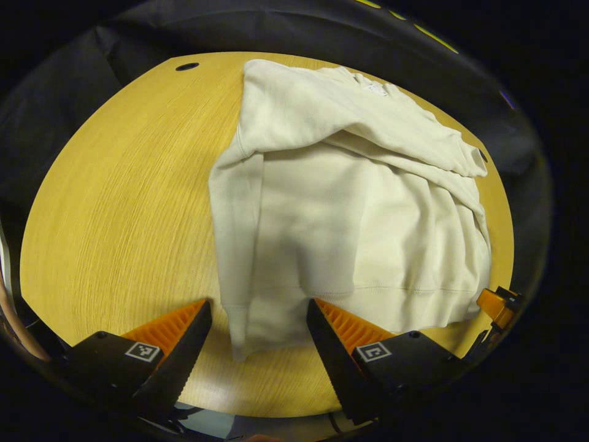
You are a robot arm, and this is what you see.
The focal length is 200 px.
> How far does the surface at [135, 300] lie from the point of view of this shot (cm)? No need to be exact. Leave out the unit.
11
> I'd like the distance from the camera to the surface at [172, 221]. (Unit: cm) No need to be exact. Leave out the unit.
13
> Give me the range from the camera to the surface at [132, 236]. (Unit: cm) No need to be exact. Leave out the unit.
12
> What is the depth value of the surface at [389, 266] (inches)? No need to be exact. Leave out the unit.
6
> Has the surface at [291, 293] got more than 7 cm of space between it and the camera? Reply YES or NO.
YES
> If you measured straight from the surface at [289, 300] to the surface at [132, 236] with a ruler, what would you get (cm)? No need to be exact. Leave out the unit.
14
